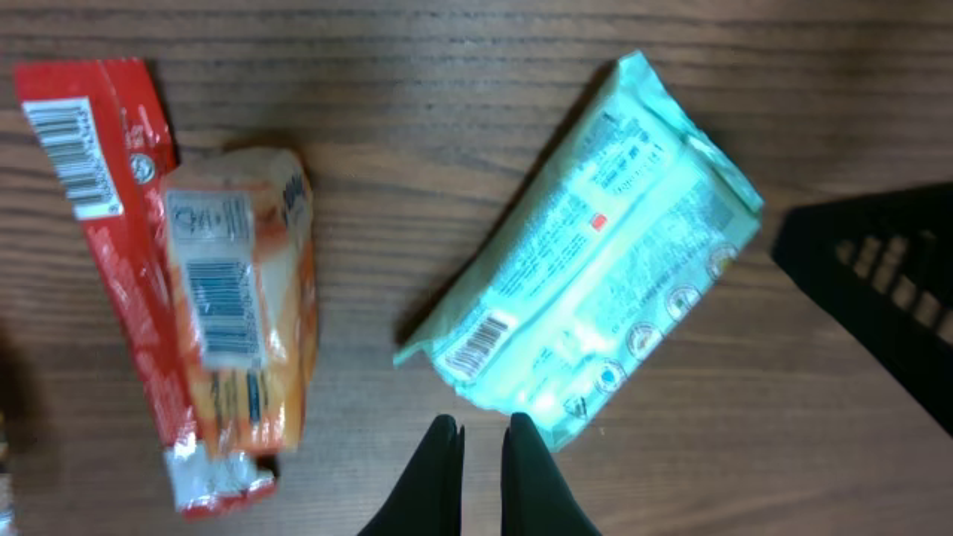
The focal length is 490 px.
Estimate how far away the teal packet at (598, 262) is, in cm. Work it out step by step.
True span ≈ 12.1 cm
Opposite edges: (488, 408), (699, 131)
Span in pixels = √((699 - 488)² + (408 - 131)²) = 348 px
Distance from the camera = focal length · true span / span in pixels = 490 · 12.1 / 348 = 17.0 cm
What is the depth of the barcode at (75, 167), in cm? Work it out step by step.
True span ≈ 3.2 cm
Opposite edges: (54, 100), (92, 218)
Span in pixels = √((92 - 54)² + (218 - 100)²) = 124 px
Distance from the camera = focal length · true span / span in pixels = 490 · 3.2 / 124 = 12.6 cm
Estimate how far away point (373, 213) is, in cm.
16.5
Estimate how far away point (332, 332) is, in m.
0.176
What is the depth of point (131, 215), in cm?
13.9
